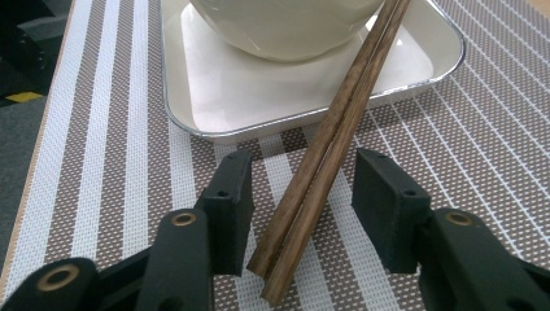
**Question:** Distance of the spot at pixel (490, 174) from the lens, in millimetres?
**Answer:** Approximately 123 millimetres.

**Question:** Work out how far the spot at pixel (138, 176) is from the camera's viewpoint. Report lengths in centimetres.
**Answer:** Approximately 13.7 centimetres.

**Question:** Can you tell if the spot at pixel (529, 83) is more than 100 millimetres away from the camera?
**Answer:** Yes.

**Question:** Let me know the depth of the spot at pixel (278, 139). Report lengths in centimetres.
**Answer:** Approximately 14.1 centimetres.

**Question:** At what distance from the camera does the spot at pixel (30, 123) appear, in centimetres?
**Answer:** Approximately 100.5 centimetres.

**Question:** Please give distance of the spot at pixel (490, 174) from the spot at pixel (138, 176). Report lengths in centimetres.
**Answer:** Approximately 16.3 centimetres.

